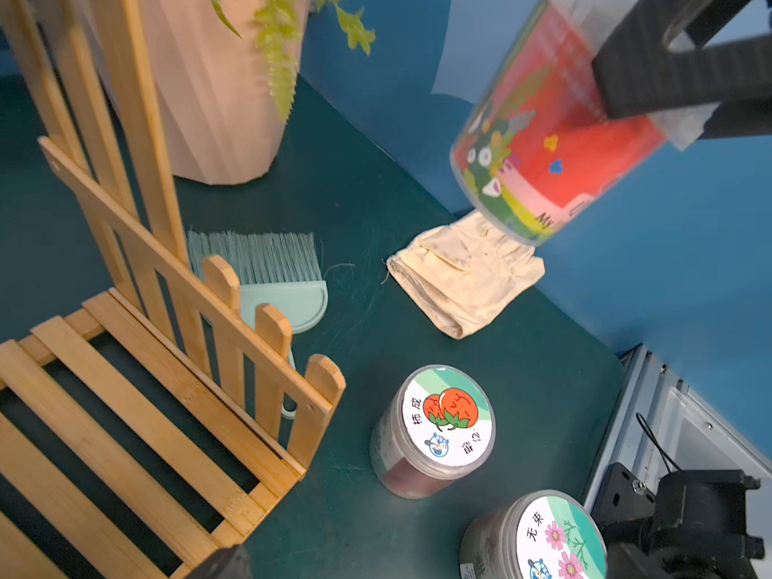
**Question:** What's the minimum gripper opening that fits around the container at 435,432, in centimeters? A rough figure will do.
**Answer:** My estimate is 8 centimeters.

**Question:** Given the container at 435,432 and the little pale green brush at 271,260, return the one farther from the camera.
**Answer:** I think the little pale green brush.

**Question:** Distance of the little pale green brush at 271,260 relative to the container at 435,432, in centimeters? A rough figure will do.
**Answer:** Roughly 24 centimeters in a straight line.

